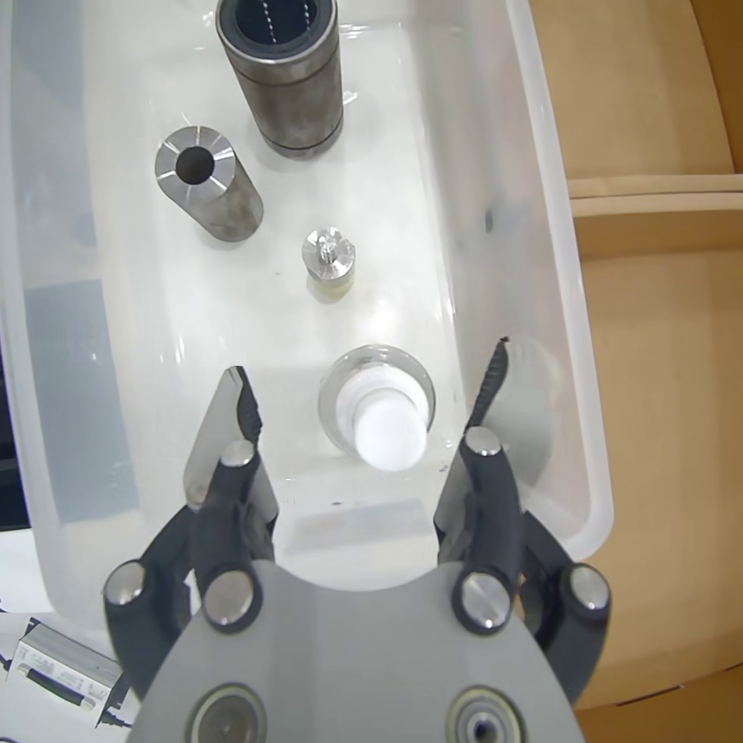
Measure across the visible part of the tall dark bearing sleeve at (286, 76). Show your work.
Physical size ≈ 4.8 cm
Opposite edges: (237, 79), (341, 73)
Size in the image = sqrt((341 - 237)^2 + (79 - 73)^2) = 104 px
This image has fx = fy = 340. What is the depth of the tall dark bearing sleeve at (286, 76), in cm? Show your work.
Depth = focal length * physical size / size in the image = 340 * 4.8 / 104 = 15.7 cm
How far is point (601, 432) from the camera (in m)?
0.114
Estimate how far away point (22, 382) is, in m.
0.104
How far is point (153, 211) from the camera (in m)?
0.201
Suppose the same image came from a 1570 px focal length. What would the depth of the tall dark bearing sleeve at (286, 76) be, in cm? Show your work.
Depth = focal length * physical size / size in the image = 1570 * 4.8 / 104 = 72.5 cm
